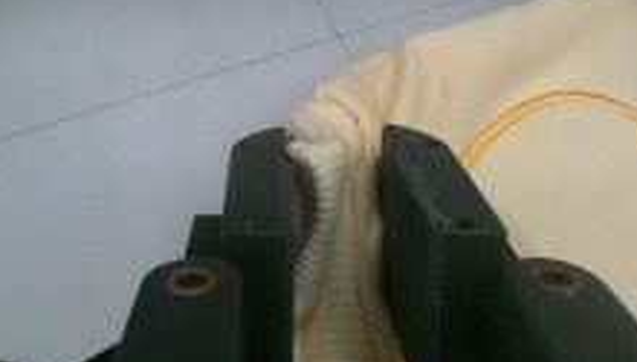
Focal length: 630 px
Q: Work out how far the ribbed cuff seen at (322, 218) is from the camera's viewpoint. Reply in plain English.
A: Its depth is about 94 mm.
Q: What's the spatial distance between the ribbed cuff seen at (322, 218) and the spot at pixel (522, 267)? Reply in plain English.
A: Roughly 31 mm in a straight line.
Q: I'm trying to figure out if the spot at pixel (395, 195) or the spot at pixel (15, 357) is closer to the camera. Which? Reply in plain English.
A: The closer one is the spot at pixel (395, 195).
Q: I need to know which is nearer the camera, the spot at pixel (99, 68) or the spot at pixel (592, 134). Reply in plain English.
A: The spot at pixel (592, 134) is closer.
